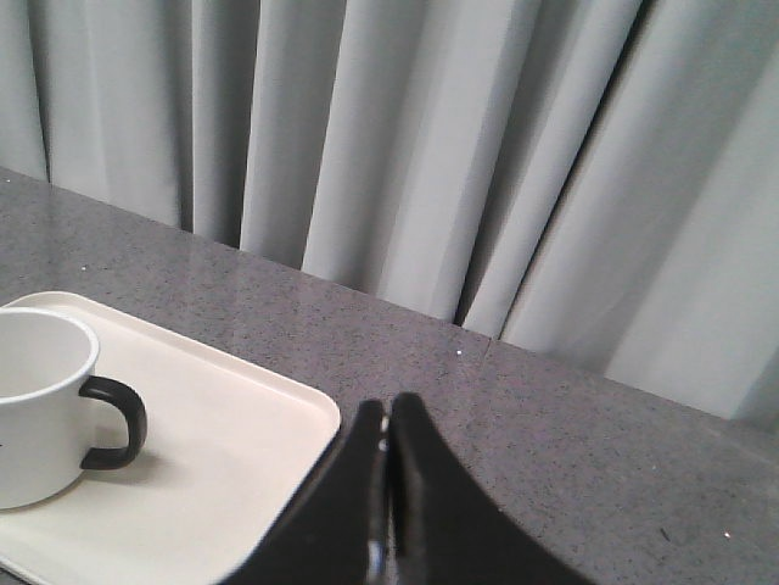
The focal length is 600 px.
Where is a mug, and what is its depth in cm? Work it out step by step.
Pixel: (33, 341)
Opposite edges: (73, 318), (73, 480)
Size in pixels = 480 - 318 = 162 px
Actual size: about 9.9 cm
Distance from the camera = focal length * actual size / size in pixels = 600 * 9.9 / 162 = 36.7 cm
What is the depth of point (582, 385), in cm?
59.3
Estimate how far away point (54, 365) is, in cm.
40.0
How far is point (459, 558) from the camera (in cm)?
6.4
